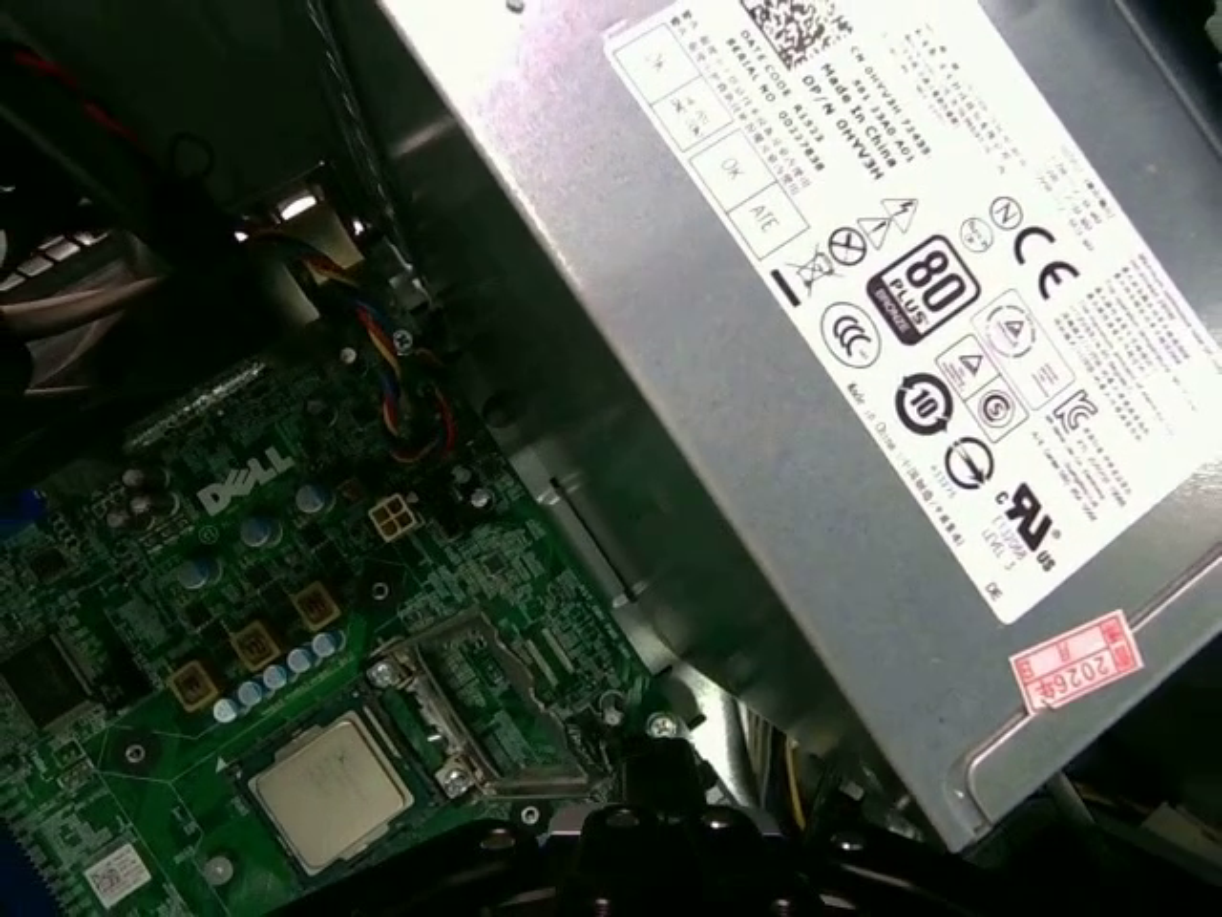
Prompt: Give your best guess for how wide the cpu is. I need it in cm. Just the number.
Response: 3.3

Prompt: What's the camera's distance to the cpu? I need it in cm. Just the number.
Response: 19.9

